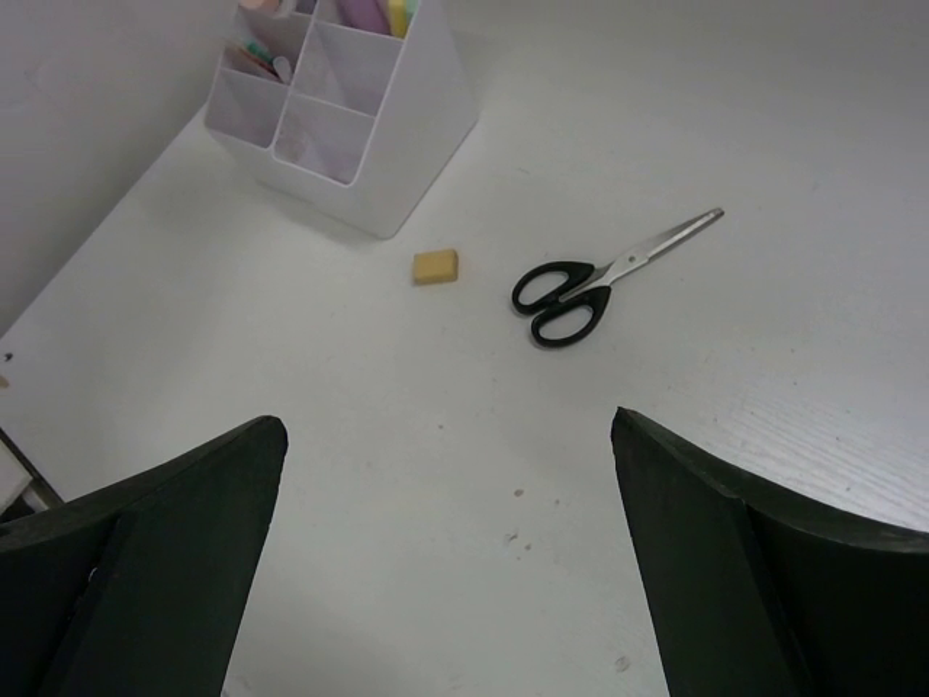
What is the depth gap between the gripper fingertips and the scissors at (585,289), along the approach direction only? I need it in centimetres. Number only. 20.7
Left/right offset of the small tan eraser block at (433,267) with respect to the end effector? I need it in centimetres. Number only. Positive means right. -1.9
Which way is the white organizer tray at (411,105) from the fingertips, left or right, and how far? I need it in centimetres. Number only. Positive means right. -3.4
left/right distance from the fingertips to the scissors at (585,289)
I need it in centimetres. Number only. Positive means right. 8.8
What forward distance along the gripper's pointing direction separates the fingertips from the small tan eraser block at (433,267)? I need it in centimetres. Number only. 24.6
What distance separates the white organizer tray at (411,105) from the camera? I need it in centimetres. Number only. 41.6
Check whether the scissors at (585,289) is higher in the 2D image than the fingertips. yes
